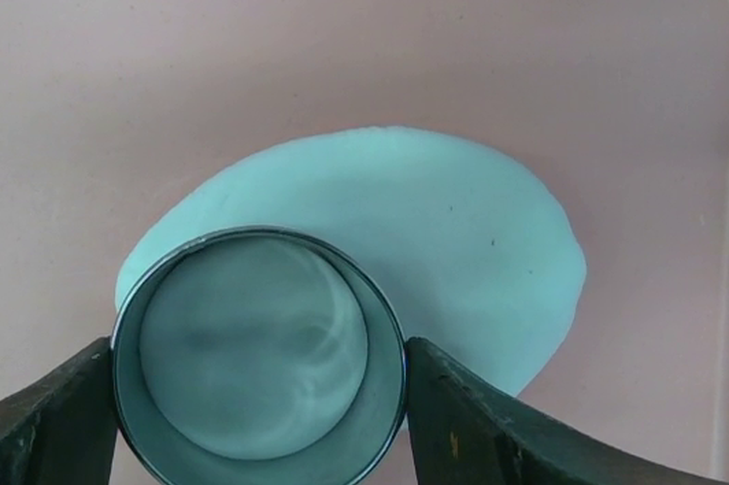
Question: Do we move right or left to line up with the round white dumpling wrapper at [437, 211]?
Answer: right

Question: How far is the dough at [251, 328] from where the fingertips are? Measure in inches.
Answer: 0.3 inches

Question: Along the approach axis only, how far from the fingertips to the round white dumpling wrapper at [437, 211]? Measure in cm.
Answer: 3.6 centimetres

